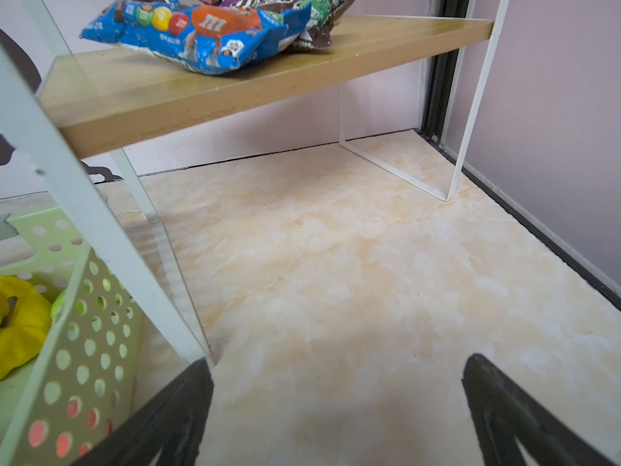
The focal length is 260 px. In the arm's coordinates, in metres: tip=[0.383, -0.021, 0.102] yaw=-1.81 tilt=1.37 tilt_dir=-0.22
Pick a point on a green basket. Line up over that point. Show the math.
Green basket: at (59, 403)
Going straight down, the gripper lands at: (346, 447)
Error right in the image ≈ -0.125 m
Error up in the image ≈ 0.001 m
Image right, in the arm's axes = (cos(yaw), sin(yaw)) = (cos(-1.81), sin(-1.81)) = (-0.237, -0.972)
Image up, in the arm's axes = (-sin(yaw), cos(yaw)) = (0.972, -0.237)
Move = error right × image right + error up × image up = -0.125 × (-0.237, -0.972) + 0.001 × (0.972, -0.237) = (0.031, 0.121) m
Target = tip + move = (0.383, -0.021) + (0.031, 0.121) = (0.414, 0.100) m
Distance to move = √(0.031² + 0.121²) = 0.125 m
Already lined up (within 0.02 m)? 0.125 ≥ 0.02, so no
